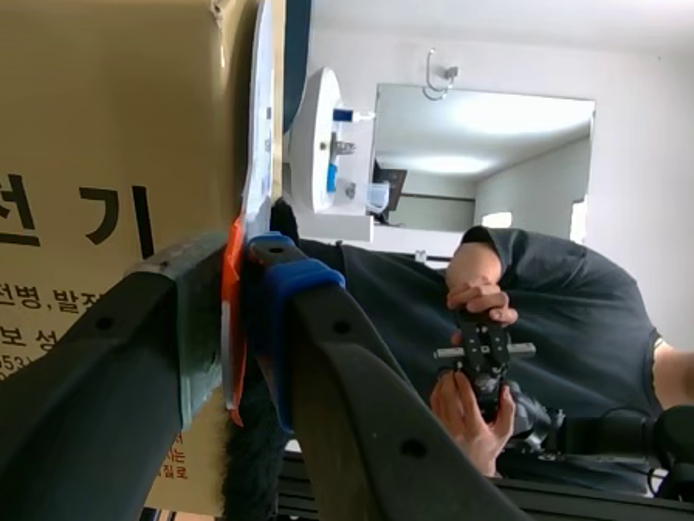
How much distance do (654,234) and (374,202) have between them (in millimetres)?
1154

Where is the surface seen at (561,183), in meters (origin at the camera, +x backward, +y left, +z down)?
(-2.789, -0.958, -0.346)

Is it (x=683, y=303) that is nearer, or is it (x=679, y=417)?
(x=679, y=417)

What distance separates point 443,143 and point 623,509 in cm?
241.8

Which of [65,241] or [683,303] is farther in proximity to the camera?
[683,303]

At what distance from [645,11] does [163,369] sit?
101.14 inches

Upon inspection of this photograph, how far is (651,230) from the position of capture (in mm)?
2558

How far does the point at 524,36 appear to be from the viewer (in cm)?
253.1

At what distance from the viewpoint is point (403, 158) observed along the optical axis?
10.804 feet

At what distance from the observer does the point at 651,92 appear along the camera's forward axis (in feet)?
8.412

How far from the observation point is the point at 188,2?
10.5 centimetres

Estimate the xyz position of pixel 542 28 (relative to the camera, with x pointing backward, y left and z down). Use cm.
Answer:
(-243.7, -77.7, -92.3)

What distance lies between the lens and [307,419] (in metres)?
0.090

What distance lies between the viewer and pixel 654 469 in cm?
94.8

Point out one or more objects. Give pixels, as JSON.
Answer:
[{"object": "controller", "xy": [476, 354]}]

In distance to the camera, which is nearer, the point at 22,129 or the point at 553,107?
the point at 22,129

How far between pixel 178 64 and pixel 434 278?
953mm

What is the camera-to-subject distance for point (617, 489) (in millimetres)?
930
